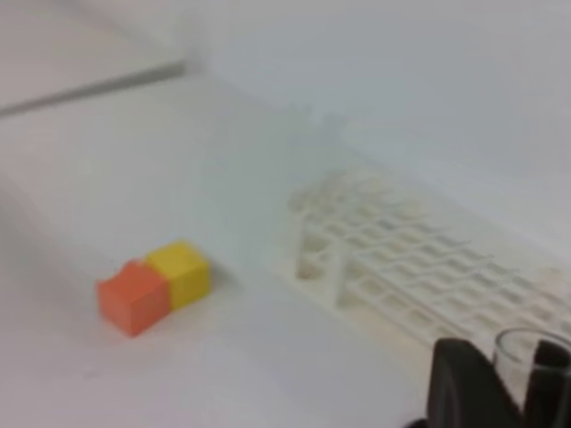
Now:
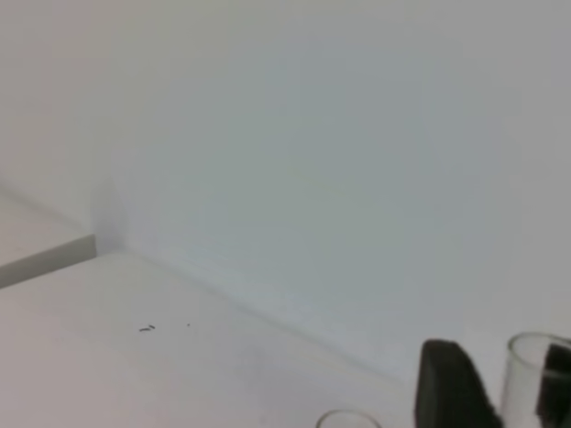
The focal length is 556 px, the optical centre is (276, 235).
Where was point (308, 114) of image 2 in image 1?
out of view
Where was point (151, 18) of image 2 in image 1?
out of view
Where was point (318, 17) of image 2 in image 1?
out of view
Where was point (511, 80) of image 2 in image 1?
out of view
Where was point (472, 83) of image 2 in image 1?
out of view
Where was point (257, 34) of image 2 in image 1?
out of view
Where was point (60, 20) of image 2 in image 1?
out of view
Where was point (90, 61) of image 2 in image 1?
out of view
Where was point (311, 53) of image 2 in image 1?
out of view
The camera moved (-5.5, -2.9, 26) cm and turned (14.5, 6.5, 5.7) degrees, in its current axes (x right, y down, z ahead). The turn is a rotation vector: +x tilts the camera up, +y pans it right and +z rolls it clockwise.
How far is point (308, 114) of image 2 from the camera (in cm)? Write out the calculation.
Match in image 1: out of view, so can't triangulate
Estimated depth ≈ 41.9 cm
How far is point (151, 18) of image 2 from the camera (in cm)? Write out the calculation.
Match in image 1: out of view, so can't triangulate
Estimated depth ≈ 48.4 cm
